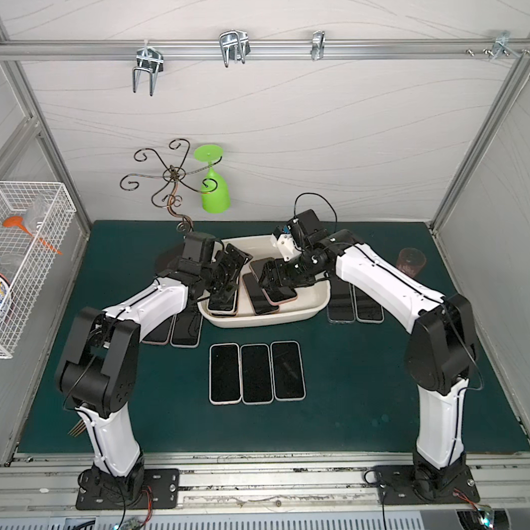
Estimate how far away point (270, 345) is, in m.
0.948
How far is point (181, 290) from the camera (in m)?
0.672
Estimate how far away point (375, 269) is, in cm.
61.3
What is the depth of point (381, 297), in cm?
59.2
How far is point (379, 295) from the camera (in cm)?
59.6
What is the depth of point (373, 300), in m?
0.621
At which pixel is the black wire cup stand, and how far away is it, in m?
(166, 196), 0.843 m
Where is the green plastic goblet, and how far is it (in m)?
(215, 197), 1.015 m
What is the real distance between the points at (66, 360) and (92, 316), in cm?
6.7
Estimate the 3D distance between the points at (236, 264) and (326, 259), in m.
0.239
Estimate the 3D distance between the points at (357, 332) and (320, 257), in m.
0.436
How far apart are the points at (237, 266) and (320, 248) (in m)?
0.233
